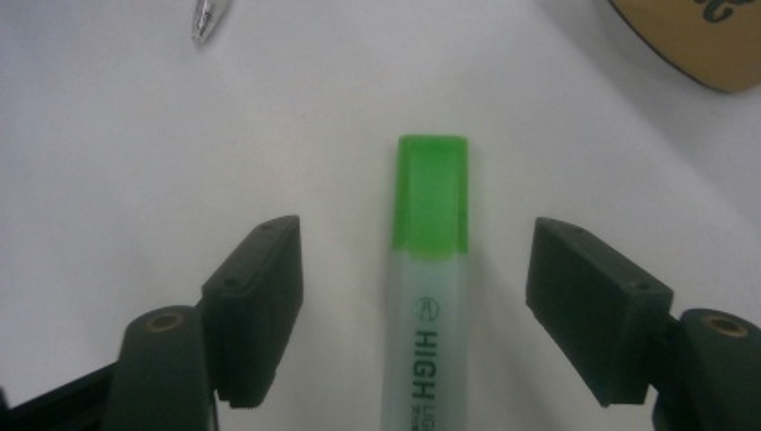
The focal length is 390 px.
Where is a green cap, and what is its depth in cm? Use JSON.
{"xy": [431, 162], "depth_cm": 12.8}
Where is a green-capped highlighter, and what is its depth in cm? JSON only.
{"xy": [424, 390], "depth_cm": 11.1}
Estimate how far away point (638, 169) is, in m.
0.135
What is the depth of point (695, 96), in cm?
13.9
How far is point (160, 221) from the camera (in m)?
0.145
